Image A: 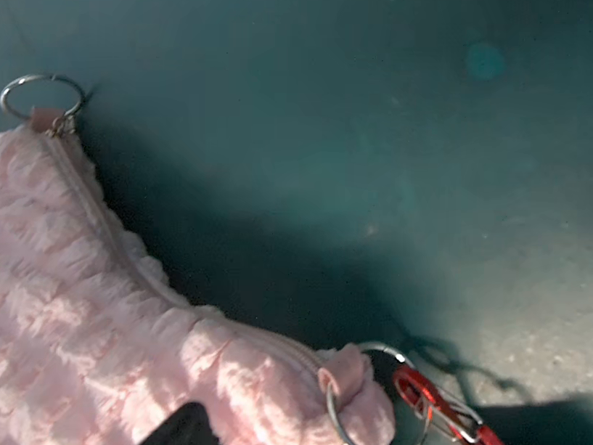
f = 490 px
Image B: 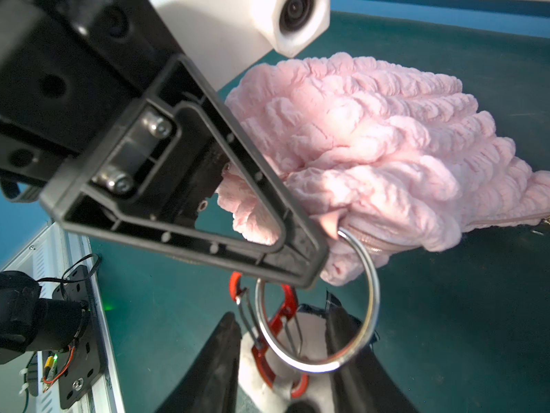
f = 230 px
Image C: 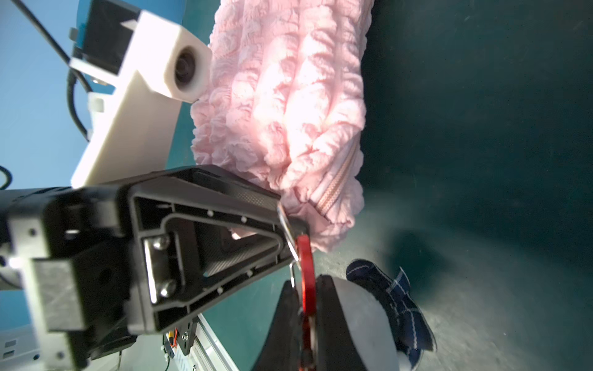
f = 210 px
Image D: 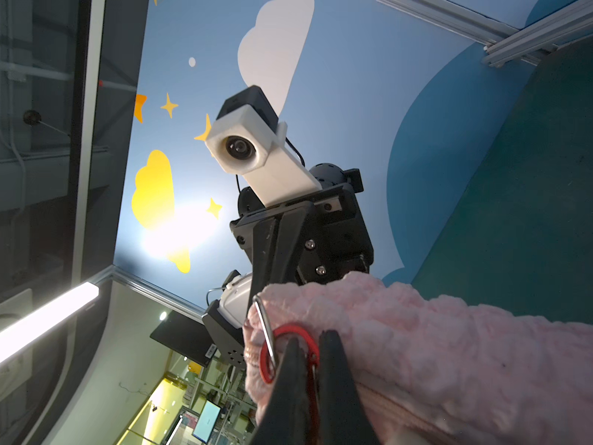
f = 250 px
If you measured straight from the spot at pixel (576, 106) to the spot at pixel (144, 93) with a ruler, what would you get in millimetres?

approximately 973 mm

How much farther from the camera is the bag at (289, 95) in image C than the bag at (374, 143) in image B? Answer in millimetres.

24 mm

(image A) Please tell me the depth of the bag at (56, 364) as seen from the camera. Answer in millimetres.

approximately 233 mm

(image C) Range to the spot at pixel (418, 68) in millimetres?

approximately 181 mm

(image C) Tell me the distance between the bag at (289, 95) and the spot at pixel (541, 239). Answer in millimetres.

approximately 175 mm

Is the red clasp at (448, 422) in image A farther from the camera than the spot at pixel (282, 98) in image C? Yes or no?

yes

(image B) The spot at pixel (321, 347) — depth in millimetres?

approximately 96 mm

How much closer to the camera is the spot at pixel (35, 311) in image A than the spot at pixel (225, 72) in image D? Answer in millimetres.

406 mm

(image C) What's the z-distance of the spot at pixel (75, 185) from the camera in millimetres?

approximately 98 mm

